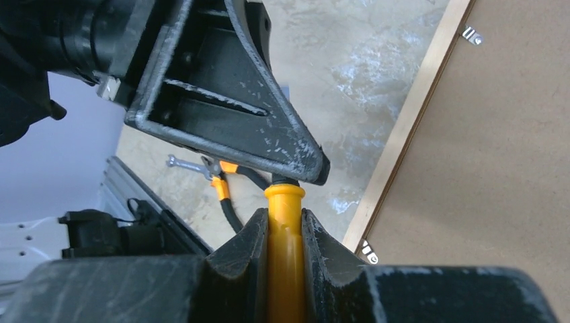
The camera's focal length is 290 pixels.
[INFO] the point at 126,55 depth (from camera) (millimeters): 131
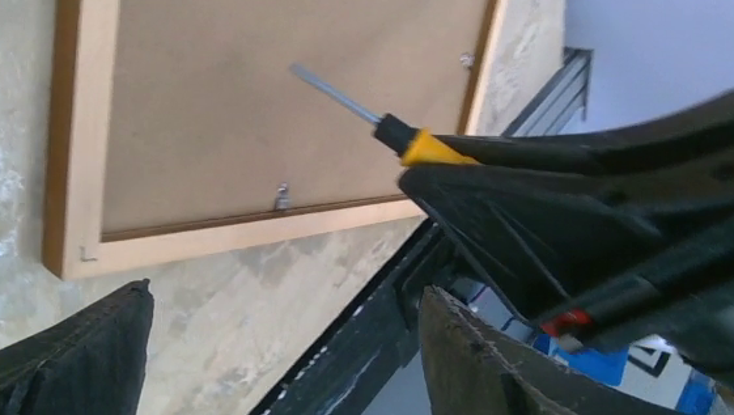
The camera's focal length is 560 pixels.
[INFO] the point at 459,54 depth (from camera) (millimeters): 428
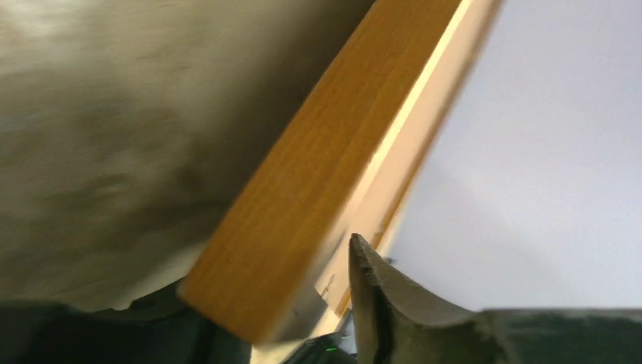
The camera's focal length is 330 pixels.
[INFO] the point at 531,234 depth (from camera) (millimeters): 541
